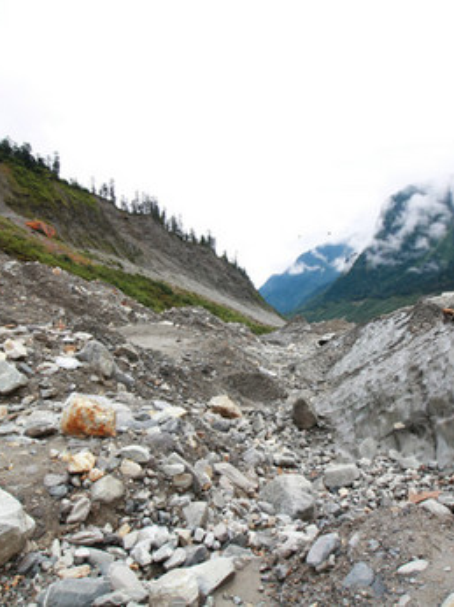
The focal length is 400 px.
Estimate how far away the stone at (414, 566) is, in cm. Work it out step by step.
Opposite edges: (396, 571), (429, 562)
Real size ≈ 30.6 cm
Size in the image = √((429 - 396)² + (571 - 562)²) = 34 px
Distance = focal length × real size / size in the image = 400 × 30.6 / 34 = 360.0 cm
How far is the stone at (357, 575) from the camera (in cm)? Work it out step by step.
Opposite edges: (343, 579), (374, 579)
Real size ≈ 28.0 cm
Size in the image = 374 - 343 = 31 px
Distance = focal length × real size / size in the image = 400 × 28.0 / 31 = 361.3 cm
